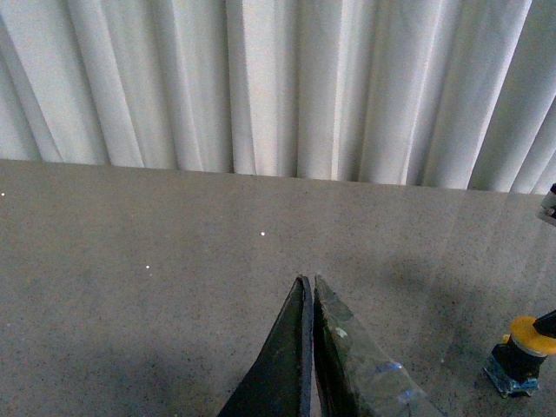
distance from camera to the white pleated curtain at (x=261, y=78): 61 centimeters
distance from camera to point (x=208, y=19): 59 centimeters
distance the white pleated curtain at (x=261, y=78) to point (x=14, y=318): 50 centimeters
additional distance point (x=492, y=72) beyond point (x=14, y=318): 16 centimeters
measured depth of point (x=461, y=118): 61 centimeters
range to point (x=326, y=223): 58 centimeters
